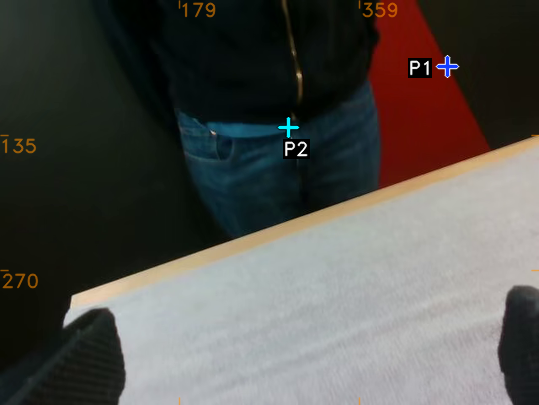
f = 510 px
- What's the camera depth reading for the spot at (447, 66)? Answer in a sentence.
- Measured from the camera, the spot at (447, 66) is 1054 mm away.
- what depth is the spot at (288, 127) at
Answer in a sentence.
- The depth of the spot at (288, 127) is 807 mm.
